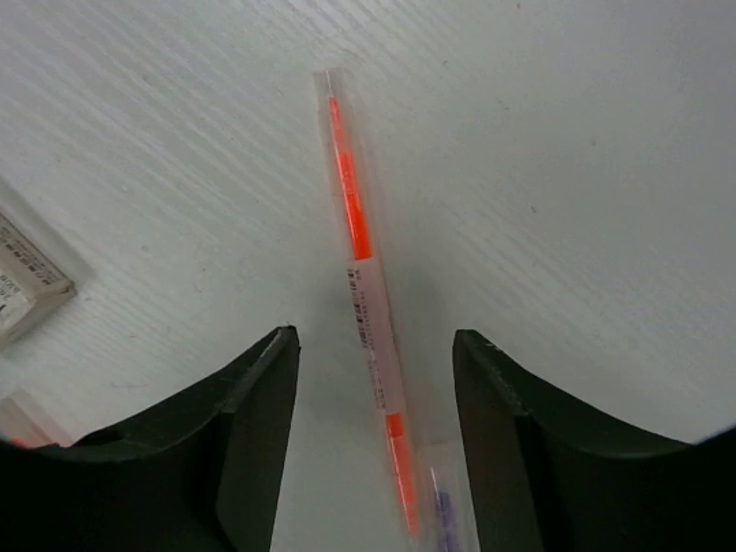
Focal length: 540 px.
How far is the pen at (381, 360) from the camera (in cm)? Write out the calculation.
True span ~ 14.6 cm
Edges: (324, 71), (416, 532)
Apparent span = sqrt((416 - 324)**2 + (532 - 71)**2) = 470 px
Depth = focal length * true span / apparent span = 540 * 14.6 / 470 = 16.8 cm
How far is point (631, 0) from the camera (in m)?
0.15
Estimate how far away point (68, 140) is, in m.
0.15
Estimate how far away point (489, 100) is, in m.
0.15
